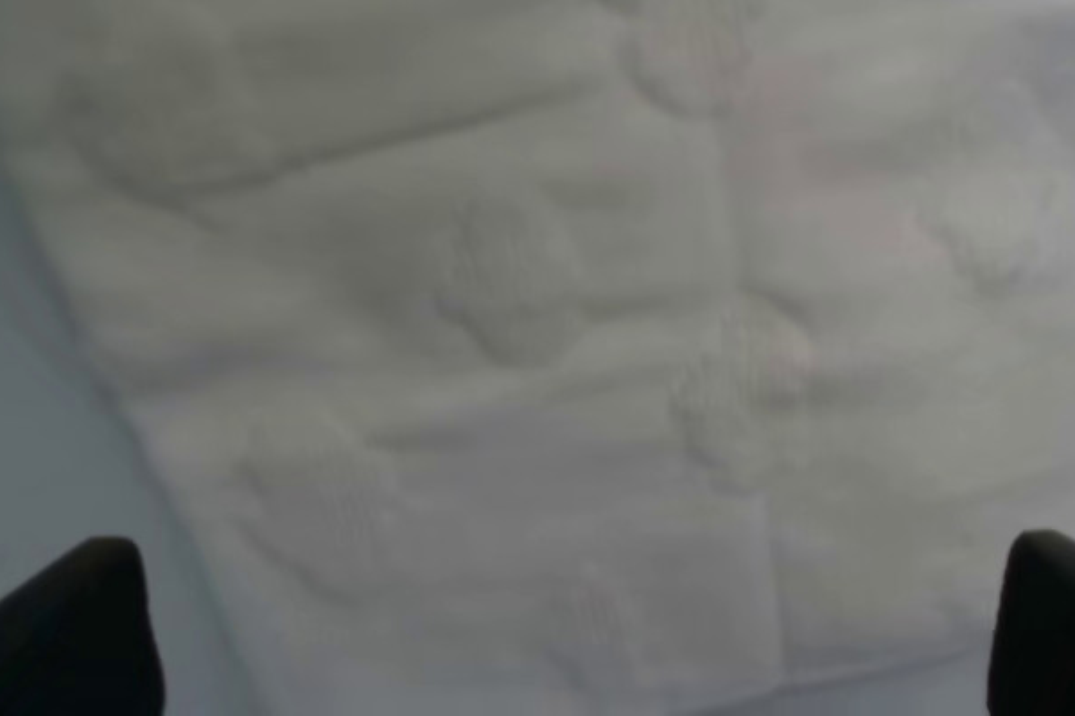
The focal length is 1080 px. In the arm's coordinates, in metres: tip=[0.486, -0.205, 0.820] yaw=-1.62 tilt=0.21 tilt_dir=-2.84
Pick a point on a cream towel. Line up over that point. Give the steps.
Cream towel: at (535, 268)
Going straight down, the gripper lands at: (522, 207)
Offset right in the image ≈ 0.002 m
Offset up in the image ≈ -0.012 m
Image right, in the arm's axes = (cos(yaw), sin(yaw)) = (cos(-1.62), sin(-1.62)) = (-0.049, -0.999)
Image up, in the arm's axes = (-sin(yaw), cos(yaw)) = (0.999, -0.049)
Move = offset right * image right + offset up * image up = 0.002 * (-0.049, -0.999) + (-0.012) * (0.999, -0.049) = (-0.012, -0.001) m
New position = tip + move = (0.486, -0.205) + (-0.012, -0.001) = (0.474, -0.206) m
Distance to move = sqrt((-0.012)^2 + (-0.001)^2) = 0.012 m
Lined up to begin with (within 0.02 m)? 0.012 < 0.02, so yes
